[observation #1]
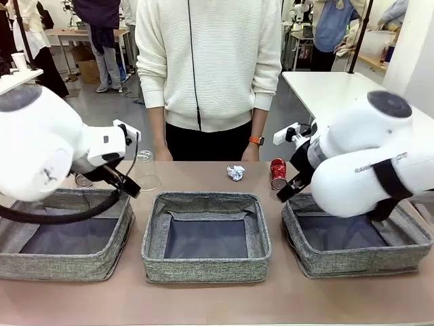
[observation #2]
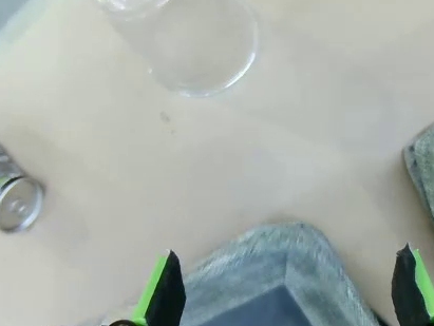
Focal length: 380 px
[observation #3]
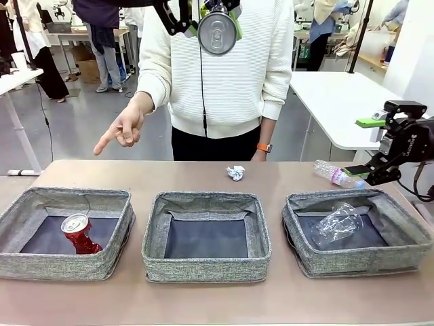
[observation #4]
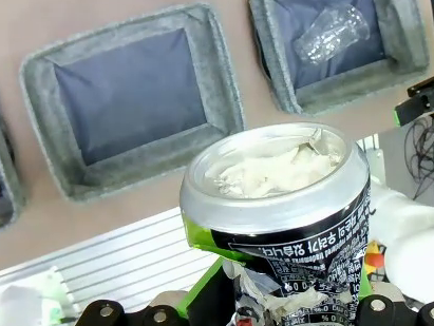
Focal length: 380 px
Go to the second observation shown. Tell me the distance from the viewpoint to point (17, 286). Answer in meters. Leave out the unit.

0.315

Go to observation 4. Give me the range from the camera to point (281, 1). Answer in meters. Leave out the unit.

0.590

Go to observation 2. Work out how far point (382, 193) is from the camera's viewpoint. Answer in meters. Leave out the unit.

0.237

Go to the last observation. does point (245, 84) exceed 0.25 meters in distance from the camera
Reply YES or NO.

YES

